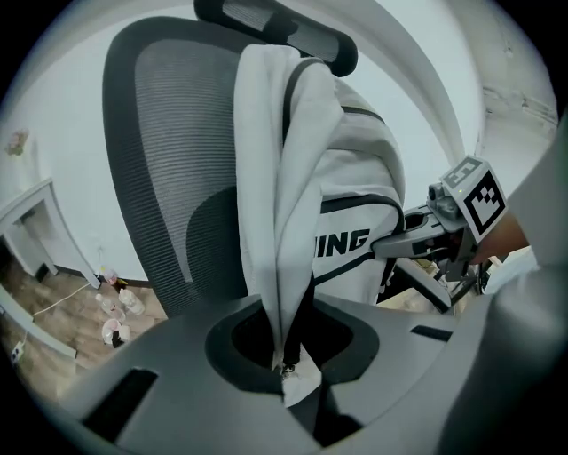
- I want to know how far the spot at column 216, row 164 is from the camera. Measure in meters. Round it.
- 0.15 metres
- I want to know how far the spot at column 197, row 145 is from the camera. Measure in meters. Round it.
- 0.13 metres
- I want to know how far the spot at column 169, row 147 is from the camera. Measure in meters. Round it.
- 0.11 metres
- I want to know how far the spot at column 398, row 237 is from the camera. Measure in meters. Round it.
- 0.15 metres
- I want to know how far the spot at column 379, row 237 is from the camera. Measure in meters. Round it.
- 0.16 metres
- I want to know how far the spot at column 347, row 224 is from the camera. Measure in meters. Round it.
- 0.15 metres
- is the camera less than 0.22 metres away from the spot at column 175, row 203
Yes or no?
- Yes
